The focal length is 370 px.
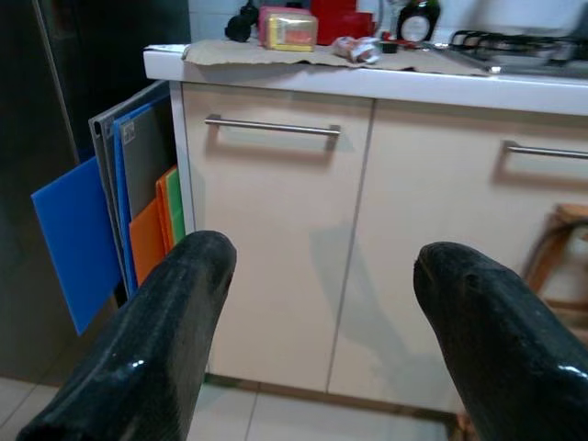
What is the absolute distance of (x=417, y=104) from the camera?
0.501m

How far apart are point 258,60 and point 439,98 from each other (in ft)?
0.790

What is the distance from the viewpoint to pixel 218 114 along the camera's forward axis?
1.766 ft

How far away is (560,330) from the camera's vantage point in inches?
2.36

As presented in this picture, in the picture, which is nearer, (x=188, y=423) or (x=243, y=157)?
(x=188, y=423)

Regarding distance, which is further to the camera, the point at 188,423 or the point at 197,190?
the point at 197,190

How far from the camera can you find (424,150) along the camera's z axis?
52.9cm

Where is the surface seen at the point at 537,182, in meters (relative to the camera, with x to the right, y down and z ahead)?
(0.342, -0.048, 0.521)

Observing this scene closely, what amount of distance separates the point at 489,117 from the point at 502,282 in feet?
1.626

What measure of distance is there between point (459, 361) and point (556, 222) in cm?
57.6

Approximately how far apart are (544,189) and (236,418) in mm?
775

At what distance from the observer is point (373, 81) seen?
0.484 m

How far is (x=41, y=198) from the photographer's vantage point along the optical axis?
48.6 centimetres

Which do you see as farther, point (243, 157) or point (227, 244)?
point (243, 157)

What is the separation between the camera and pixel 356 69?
0.480 metres

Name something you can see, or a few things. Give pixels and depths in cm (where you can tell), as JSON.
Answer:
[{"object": "counter", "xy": [277, 74], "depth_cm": 49.9}, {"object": "cream cabinet", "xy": [277, 239]}]

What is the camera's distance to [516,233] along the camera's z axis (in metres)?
0.561

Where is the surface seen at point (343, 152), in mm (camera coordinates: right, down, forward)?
(72, -93, 550)
